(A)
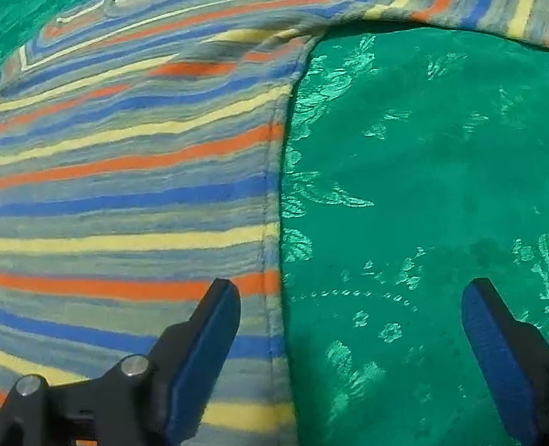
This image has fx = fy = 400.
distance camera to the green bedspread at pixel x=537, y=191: 0.14 m
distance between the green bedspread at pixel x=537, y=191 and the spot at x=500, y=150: 0.03 m
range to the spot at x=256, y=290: 0.16 m
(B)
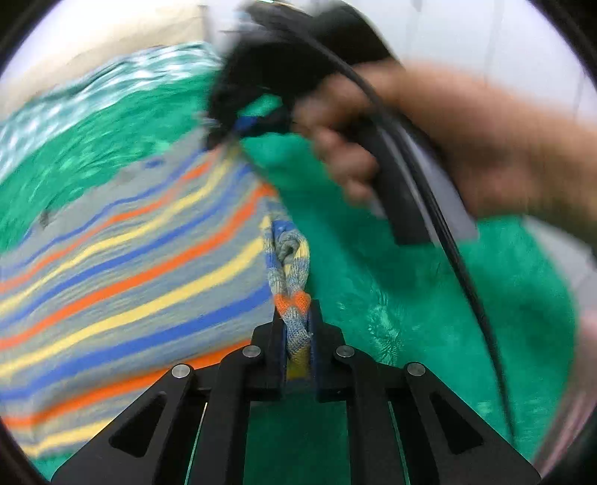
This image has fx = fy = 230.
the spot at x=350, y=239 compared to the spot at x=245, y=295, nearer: The spot at x=245, y=295
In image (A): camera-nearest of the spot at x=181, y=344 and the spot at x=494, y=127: The spot at x=181, y=344
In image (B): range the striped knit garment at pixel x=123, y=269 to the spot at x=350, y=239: 0.17 m
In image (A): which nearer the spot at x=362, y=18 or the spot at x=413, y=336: The spot at x=413, y=336
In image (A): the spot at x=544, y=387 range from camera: 0.06 m
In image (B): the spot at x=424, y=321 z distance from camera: 0.13 m
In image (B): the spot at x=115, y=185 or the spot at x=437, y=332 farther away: The spot at x=115, y=185
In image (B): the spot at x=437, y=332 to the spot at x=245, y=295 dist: 0.13 m
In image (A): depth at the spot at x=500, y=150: 0.16 m
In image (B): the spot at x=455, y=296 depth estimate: 0.15 m
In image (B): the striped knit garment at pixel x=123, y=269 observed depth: 0.14 m
